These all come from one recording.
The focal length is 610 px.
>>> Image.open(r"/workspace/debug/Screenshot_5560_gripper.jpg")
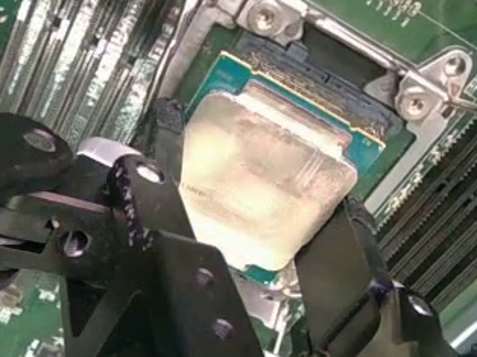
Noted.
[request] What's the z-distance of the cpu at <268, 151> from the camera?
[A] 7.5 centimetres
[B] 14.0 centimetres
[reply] [B]
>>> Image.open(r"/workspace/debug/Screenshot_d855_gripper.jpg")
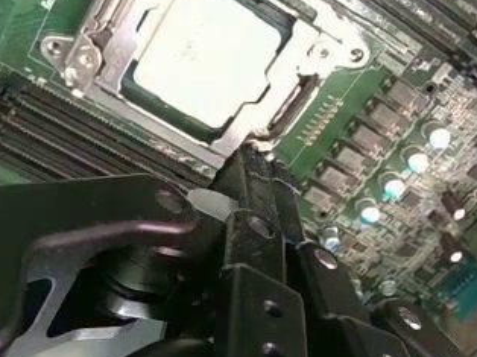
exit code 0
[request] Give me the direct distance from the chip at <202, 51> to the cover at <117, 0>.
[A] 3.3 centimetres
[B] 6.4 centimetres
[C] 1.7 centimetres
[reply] [A]
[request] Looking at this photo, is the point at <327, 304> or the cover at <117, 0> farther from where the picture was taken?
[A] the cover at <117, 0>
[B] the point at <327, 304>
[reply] [A]
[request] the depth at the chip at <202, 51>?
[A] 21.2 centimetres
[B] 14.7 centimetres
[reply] [A]
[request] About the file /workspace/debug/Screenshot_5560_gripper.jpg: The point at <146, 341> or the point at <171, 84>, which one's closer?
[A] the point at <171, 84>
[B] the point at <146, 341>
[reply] [B]
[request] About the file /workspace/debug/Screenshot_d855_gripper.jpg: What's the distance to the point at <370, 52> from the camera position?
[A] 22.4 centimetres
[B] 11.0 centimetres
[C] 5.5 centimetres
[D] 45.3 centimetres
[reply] [A]
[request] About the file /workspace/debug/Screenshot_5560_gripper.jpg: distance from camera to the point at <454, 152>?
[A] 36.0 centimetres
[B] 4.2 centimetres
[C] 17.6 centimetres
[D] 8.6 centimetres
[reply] [C]
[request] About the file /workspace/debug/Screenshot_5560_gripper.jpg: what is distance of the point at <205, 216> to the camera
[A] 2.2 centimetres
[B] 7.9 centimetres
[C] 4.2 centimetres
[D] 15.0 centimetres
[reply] [D]
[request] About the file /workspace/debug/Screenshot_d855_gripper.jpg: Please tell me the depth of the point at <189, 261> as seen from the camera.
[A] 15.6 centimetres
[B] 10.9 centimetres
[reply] [B]
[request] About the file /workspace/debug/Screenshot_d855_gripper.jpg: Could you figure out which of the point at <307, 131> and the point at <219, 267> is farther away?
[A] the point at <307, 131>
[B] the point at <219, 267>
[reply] [A]
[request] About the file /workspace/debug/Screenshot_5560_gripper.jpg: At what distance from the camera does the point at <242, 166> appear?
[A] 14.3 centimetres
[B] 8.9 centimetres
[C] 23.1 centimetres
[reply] [A]
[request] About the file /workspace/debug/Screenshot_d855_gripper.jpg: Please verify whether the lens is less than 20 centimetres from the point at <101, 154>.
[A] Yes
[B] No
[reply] [B]
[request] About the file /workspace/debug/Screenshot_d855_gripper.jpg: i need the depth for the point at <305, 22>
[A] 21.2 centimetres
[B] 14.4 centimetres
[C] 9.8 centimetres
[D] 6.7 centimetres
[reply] [A]
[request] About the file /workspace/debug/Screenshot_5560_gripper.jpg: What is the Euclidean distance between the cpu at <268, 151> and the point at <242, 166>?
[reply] 0.7 centimetres
